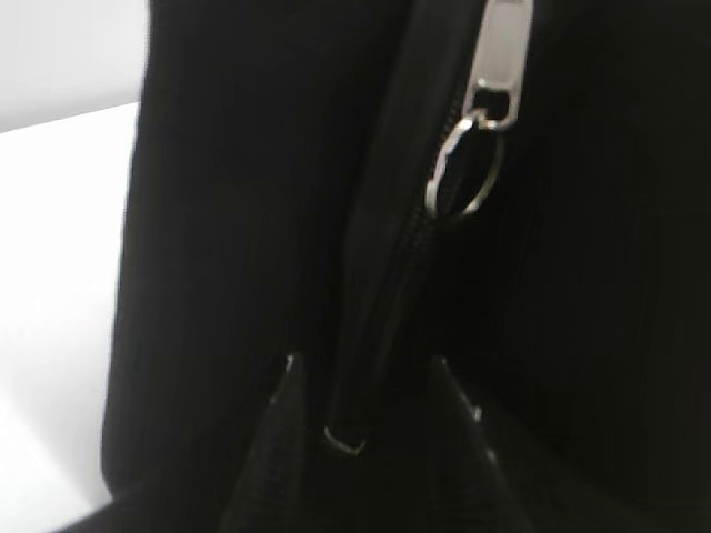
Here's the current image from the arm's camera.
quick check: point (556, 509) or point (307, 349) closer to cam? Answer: point (556, 509)
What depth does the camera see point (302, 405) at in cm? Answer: 11.1
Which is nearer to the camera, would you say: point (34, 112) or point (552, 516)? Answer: point (552, 516)
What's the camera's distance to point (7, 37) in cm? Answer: 37.5
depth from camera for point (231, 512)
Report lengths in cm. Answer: 6.4
